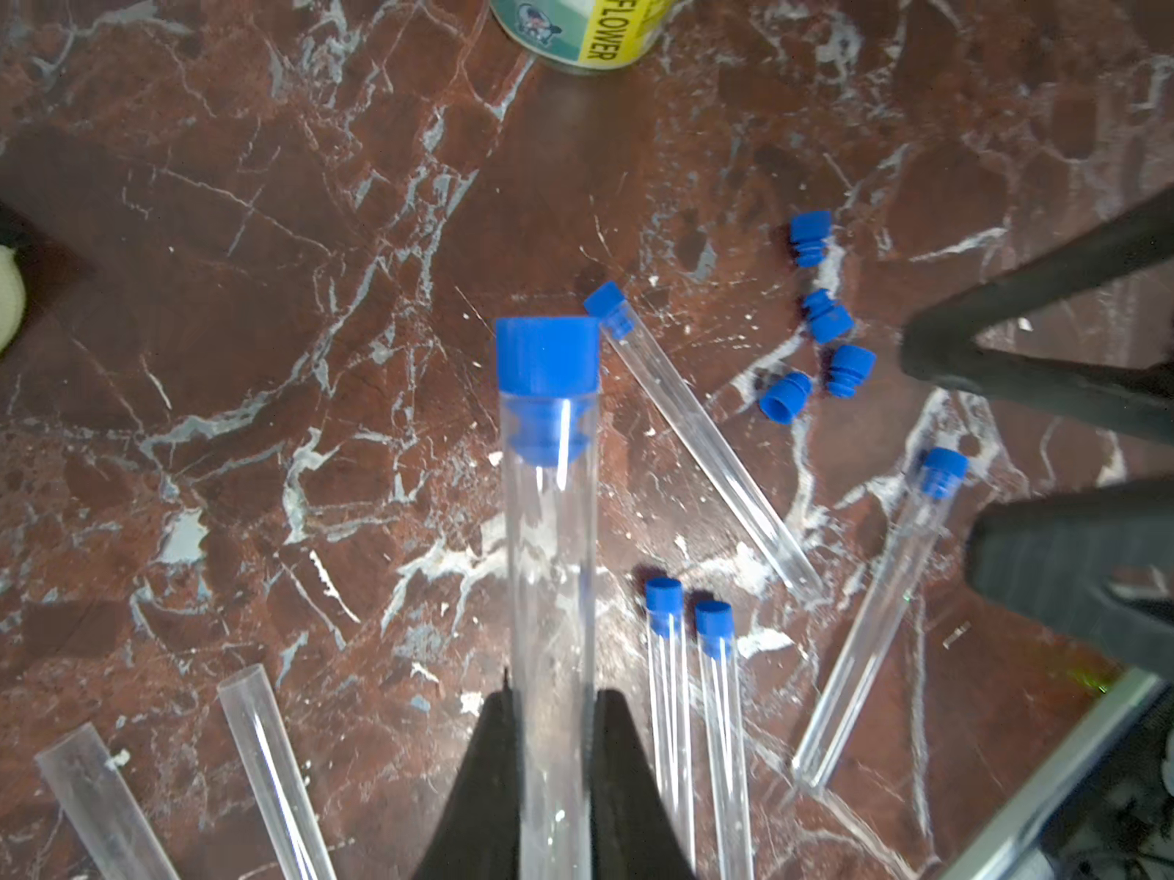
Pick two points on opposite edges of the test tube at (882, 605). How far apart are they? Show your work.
True size ≈ 16.1 cm
Edge pixels: (806, 786), (949, 450)
Size in the image = √((949 − 806)² + (786 − 450)²) = 365 px
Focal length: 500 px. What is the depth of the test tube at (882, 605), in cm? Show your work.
Depth = focal length × true size / size in the image = 500 × 16.1 / 365 = 22.1 cm
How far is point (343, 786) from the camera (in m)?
0.195
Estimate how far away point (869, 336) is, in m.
0.235
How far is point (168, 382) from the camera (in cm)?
18.2
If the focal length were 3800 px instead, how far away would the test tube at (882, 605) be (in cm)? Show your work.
Depth = focal length × true size / size in the image = 3800 × 16.1 / 365 = 167.6 cm
